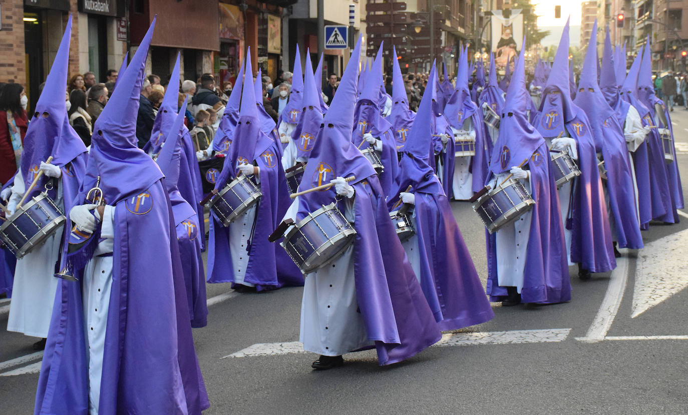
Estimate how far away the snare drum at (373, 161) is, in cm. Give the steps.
Edges: (361, 149), (380, 174)
Physical size ~ 33.2 cm
Apparent size = sqrt((380 - 361)**2 + (174 - 149)**2) = 31 px
Focal length ~ 890 px
Distance from the camera = focal length * physical size / apparent size = 890 * 33.2 / 31 = 953.2 cm
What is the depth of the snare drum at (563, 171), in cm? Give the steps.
Edges: (551, 149), (569, 181)
Physical size ~ 33.5 cm
Apparent size = sqrt((569 - 551)**2 + (181 - 149)**2) = 37 px
Distance from the camera = focal length * physical size / apparent size = 890 * 33.5 / 37 = 805.8 cm
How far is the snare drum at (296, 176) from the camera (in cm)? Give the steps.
Edges: (300, 162), (290, 193)
Physical size ~ 35.7 cm
Apparent size = sqrt((300 - 290)**2 + (193 - 162)**2) = 33 px
Distance from the camera = focal length * physical size / apparent size = 890 * 35.7 / 33 = 962.8 cm
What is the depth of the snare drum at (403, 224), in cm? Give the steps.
Edges: (395, 210), (407, 240)
Physical size ~ 24.3 cm
Apparent size = sqrt((407 - 395)**2 + (240 - 210)**2) = 32 px
Distance from the camera = focal length * physical size / apparent size = 890 * 24.3 / 32 = 675.8 cm
